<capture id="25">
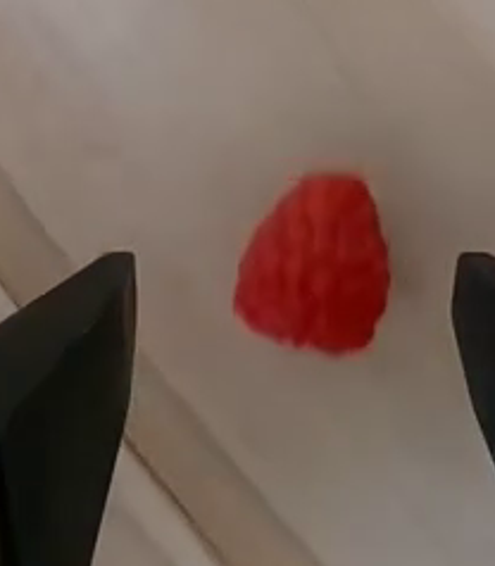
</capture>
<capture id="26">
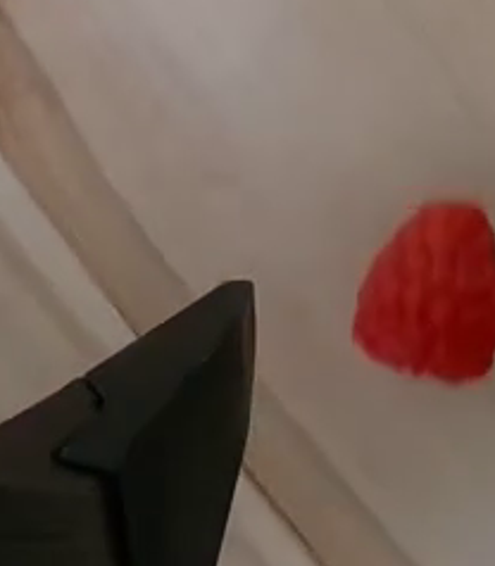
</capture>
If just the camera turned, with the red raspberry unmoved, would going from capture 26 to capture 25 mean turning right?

yes

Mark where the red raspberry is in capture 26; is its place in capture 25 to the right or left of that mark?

left

